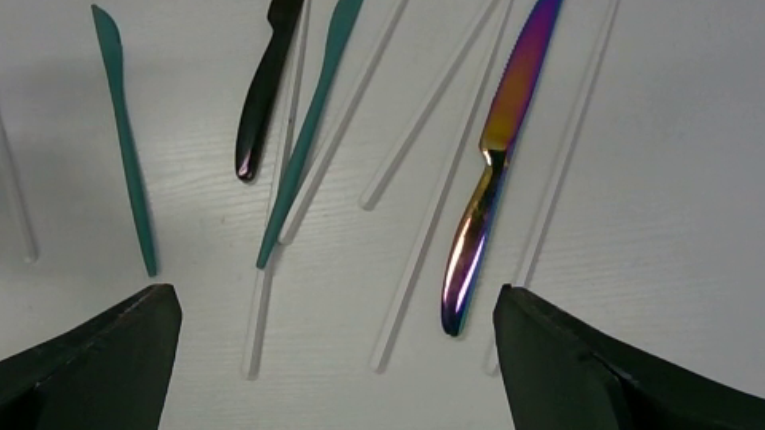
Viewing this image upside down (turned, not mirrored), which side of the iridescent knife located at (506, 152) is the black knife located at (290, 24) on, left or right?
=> Right.
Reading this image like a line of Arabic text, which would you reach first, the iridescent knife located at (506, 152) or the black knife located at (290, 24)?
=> The iridescent knife.
